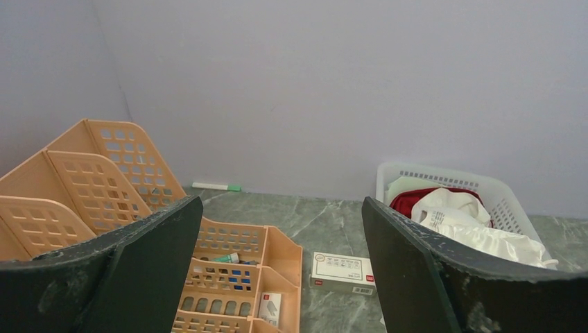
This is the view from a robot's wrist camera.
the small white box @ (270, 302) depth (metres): 0.45
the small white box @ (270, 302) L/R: left
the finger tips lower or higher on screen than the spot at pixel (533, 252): higher
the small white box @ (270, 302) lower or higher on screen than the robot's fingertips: lower
